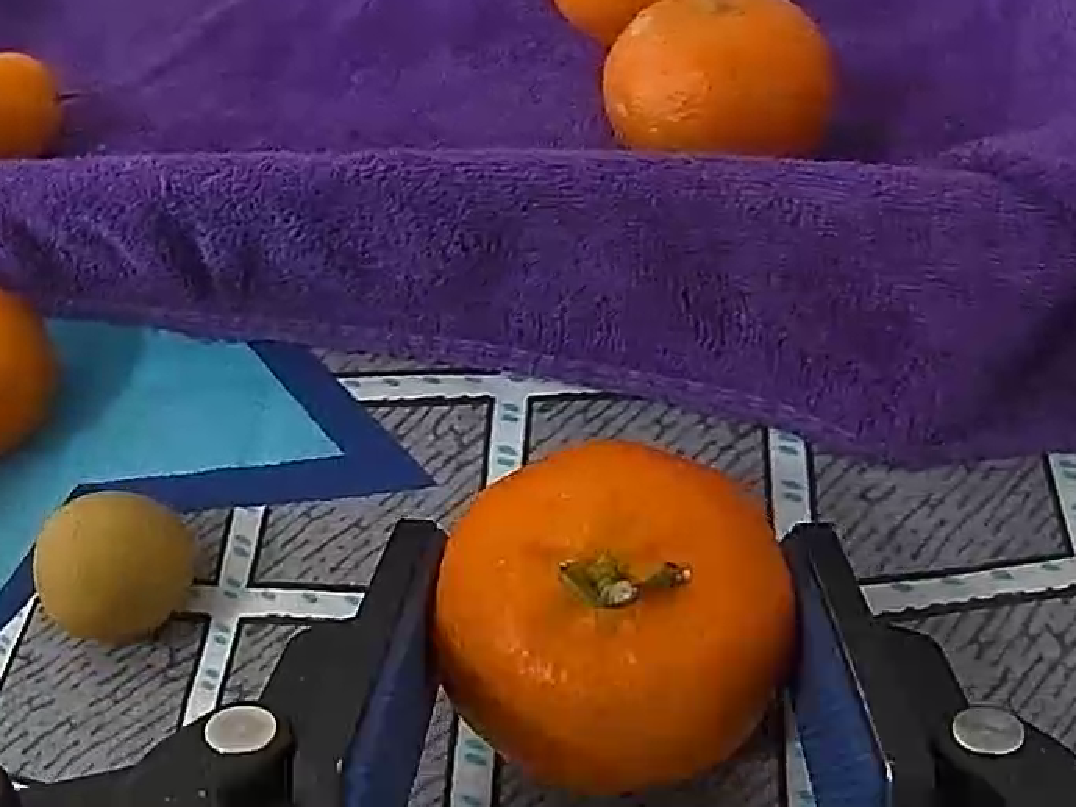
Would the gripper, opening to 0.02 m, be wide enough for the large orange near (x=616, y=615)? no
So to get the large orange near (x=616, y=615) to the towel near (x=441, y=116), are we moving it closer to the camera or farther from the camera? farther
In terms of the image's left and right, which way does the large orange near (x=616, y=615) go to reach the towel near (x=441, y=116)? left
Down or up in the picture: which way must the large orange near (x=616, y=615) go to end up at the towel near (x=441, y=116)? up
